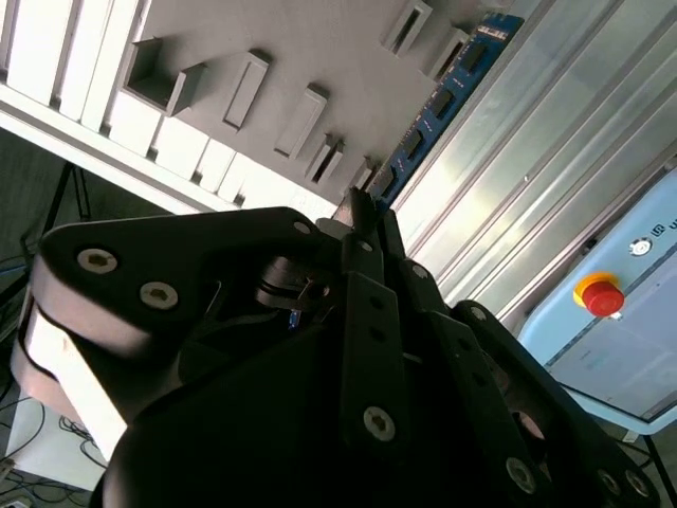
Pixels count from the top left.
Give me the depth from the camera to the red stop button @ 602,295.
13.3 inches

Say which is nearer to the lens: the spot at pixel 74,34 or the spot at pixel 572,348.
the spot at pixel 74,34

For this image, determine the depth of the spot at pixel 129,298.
2.7 inches

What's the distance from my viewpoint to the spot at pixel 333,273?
4.4 inches

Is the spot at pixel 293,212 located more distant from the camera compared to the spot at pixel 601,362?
no

